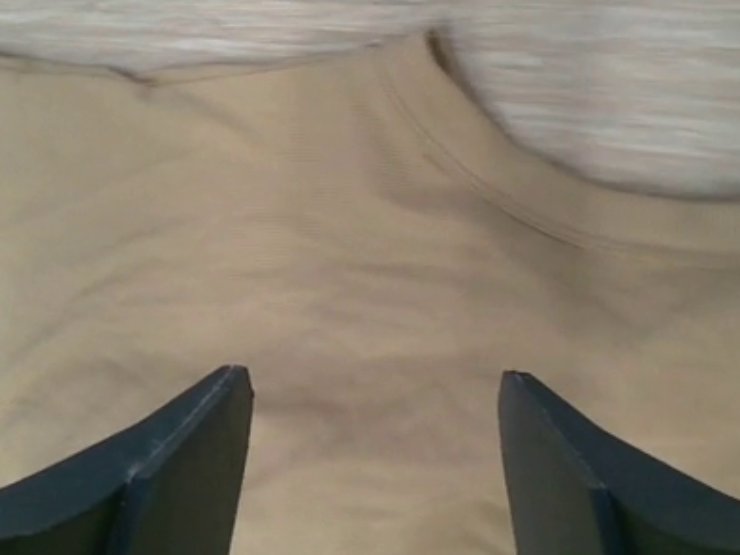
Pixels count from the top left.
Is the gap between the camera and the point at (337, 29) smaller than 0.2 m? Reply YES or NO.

NO

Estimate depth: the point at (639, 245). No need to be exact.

0.26 m

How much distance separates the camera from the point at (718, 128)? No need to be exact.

0.25 m

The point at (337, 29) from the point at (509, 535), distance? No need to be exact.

0.22 m

